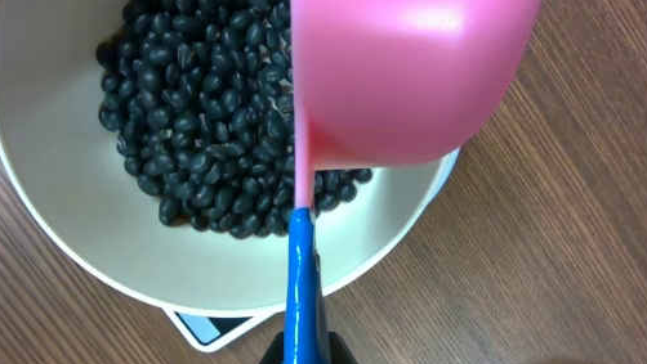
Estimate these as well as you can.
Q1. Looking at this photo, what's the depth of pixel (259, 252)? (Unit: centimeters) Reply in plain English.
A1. That's 20 centimetres.

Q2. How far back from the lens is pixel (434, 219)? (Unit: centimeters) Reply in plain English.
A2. Pixel (434, 219) sits about 24 centimetres away.

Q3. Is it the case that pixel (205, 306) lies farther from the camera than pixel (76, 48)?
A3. no

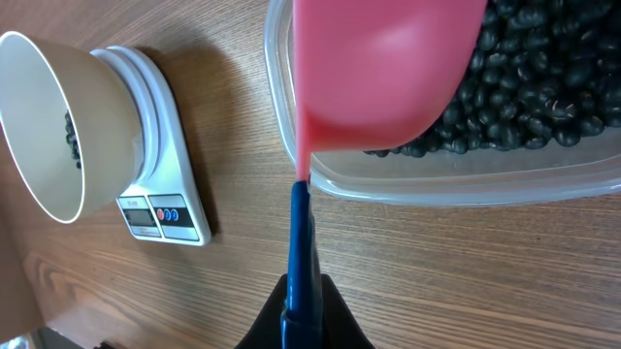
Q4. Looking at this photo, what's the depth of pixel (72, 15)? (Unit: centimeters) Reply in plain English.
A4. That's 39 centimetres.

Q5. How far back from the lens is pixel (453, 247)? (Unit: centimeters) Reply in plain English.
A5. Pixel (453, 247) sits about 21 centimetres away.

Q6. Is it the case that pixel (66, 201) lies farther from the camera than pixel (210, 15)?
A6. yes

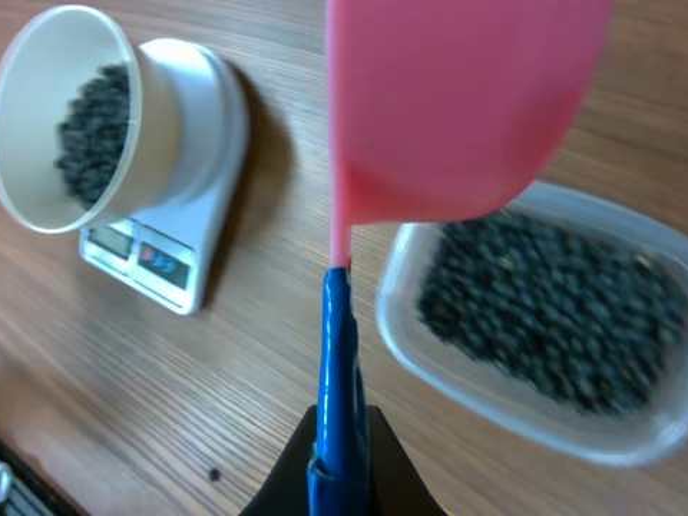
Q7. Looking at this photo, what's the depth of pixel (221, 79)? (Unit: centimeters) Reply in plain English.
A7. That's 37 centimetres.

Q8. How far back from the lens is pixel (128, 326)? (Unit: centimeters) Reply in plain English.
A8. Pixel (128, 326) sits about 45 centimetres away.

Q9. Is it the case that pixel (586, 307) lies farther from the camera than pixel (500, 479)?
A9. no

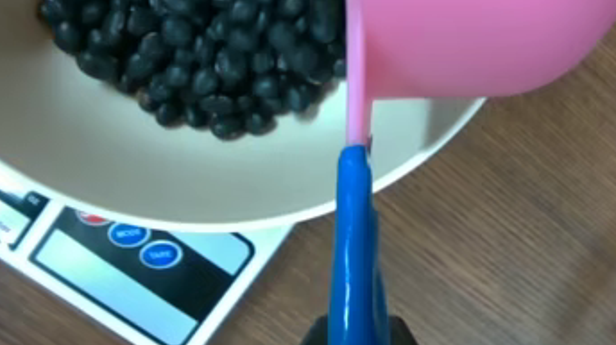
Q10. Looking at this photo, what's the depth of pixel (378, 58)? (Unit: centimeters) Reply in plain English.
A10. That's 9 centimetres.

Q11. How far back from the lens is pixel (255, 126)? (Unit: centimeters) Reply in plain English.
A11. Pixel (255, 126) sits about 19 centimetres away.

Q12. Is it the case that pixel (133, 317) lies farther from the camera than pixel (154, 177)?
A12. yes

